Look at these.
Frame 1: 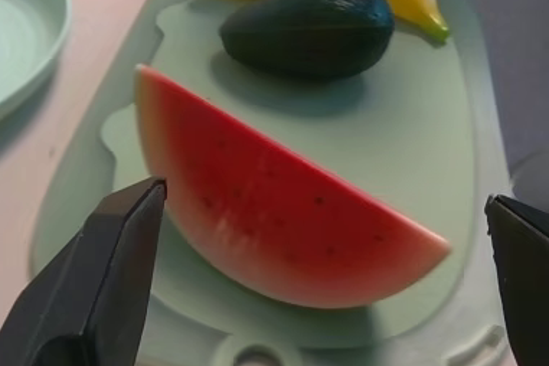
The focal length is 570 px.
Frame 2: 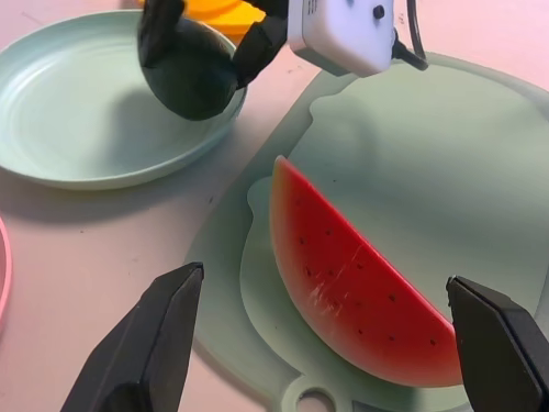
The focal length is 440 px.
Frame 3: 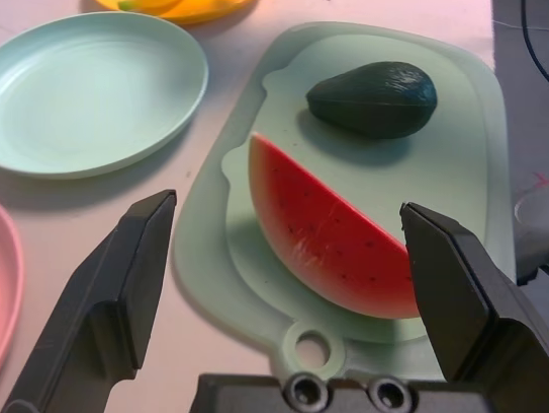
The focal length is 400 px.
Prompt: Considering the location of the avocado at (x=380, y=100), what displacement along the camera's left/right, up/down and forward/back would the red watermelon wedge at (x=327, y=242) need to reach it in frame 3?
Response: Right 1.8 inches, up 3.3 inches and forward 2.5 inches.

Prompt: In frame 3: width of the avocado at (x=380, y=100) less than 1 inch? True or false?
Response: False.

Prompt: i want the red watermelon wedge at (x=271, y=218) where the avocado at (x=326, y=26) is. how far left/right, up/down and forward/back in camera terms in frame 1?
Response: Right 1.0 inches, up 3.3 inches and forward 3.0 inches.

